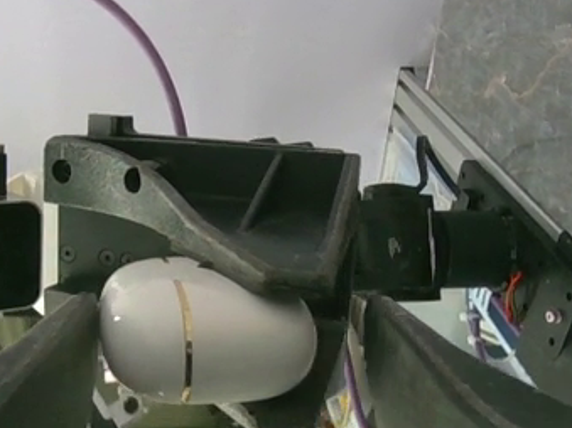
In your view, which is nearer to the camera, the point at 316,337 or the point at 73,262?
the point at 316,337

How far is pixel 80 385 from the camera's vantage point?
0.125m

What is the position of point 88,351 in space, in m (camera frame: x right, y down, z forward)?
(-0.040, 0.028, 0.131)

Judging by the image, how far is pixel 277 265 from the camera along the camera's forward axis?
136mm

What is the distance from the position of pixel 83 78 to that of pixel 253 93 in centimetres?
19.5

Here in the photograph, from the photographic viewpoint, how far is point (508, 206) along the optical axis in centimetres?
53.5

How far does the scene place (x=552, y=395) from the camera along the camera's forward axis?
1.591 ft

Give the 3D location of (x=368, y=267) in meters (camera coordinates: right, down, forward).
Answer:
(0.058, 0.038, 0.477)

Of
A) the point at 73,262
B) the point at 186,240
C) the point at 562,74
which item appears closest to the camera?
the point at 186,240

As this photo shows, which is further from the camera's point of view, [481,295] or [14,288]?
[481,295]

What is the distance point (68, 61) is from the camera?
2.342ft

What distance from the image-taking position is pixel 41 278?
24.5 centimetres

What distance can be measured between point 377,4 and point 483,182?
10.81 inches

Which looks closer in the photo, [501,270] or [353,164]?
[353,164]

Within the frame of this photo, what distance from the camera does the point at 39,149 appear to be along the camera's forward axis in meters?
0.760

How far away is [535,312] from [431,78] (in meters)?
0.299

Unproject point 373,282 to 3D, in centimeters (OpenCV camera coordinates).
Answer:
(6.2, 4.9, 47.6)

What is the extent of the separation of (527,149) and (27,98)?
525 mm

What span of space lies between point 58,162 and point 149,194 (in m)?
0.044

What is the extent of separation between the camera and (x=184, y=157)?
0.205 metres

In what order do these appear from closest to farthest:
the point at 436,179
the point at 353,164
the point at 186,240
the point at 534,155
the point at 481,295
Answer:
the point at 186,240
the point at 353,164
the point at 534,155
the point at 481,295
the point at 436,179

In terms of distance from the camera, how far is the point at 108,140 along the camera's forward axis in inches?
8.34

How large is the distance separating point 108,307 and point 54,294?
0.297 ft
